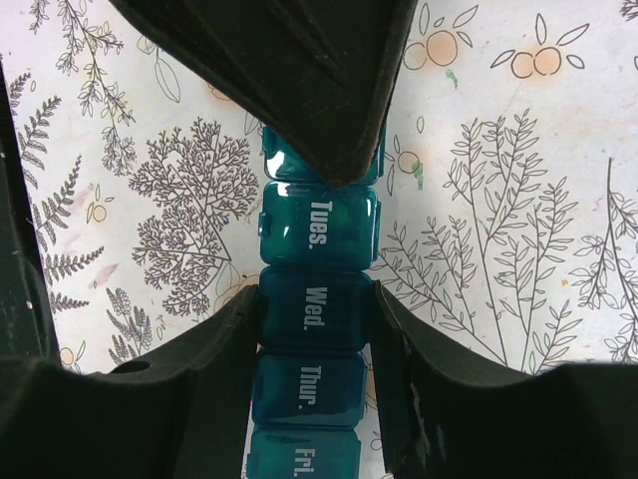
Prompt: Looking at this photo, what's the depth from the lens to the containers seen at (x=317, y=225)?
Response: About 5.1 inches.

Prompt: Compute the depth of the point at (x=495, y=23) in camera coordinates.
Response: Looks like 5.5 inches.

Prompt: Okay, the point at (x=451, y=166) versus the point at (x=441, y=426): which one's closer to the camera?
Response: Going with the point at (x=441, y=426).

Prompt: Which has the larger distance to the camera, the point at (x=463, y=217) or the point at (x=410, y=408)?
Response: The point at (x=463, y=217), by depth.

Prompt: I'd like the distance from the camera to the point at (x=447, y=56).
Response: Maybe 5.6 inches.

